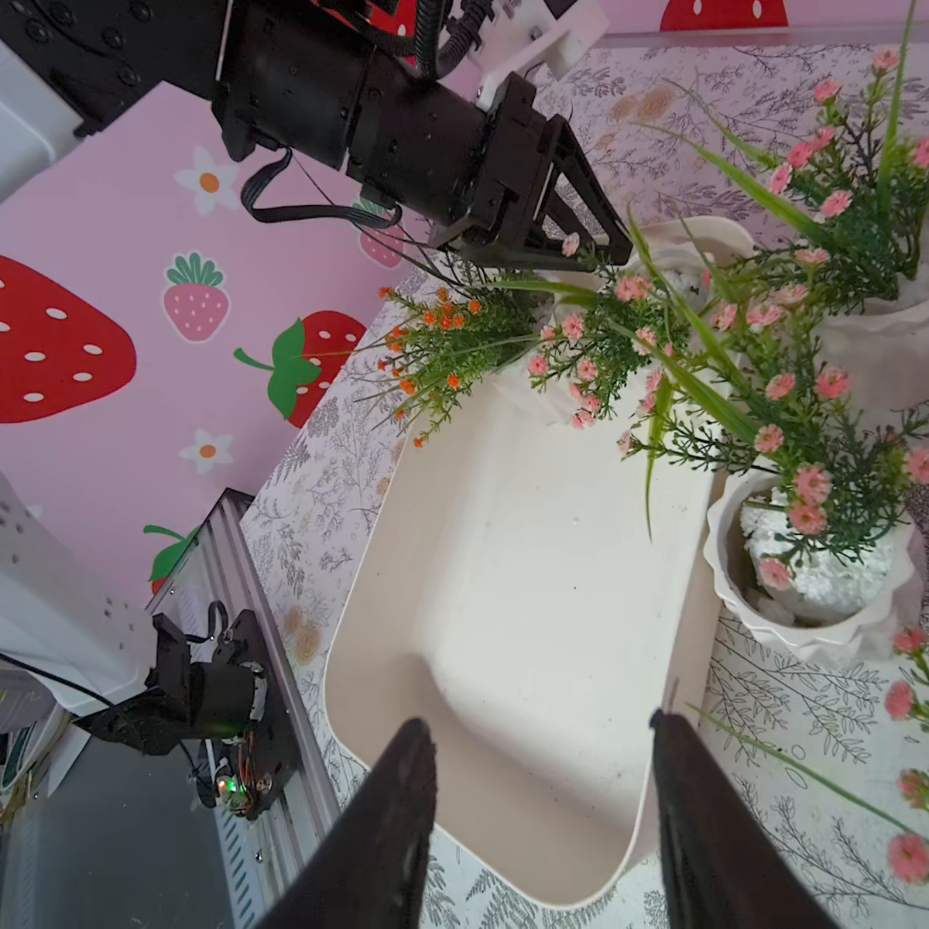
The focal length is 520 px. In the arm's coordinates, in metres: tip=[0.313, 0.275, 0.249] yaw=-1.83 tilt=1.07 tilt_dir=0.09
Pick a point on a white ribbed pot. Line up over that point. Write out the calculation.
White ribbed pot: pixel (860, 636)
Where the gripper would land: (781, 767)
Gap right in the image ≈ 0.052 m
Gap up in the image ≈ 0.044 m
Image right, in the arm's axes = (cos(yaw), sin(yaw)) = (cos(-1.83), sin(-1.83)) = (-0.256, -0.967)
Image up, in the arm's axes = (-sin(yaw), cos(yaw)) = (0.967, -0.256)
Move = gap right · image right + gap up · image up = 0.052 · (-0.256, -0.967) + 0.044 · (0.967, -0.256) = (0.029, -0.062) m
New position = tip + move = (0.313, 0.275) + (0.029, -0.062) = (0.342, 0.213) m
Length of the move = √(0.029² + (-0.062)²) = 0.068 m
Already lined up (within 0.02 m)? 0.068 ≥ 0.02, so no
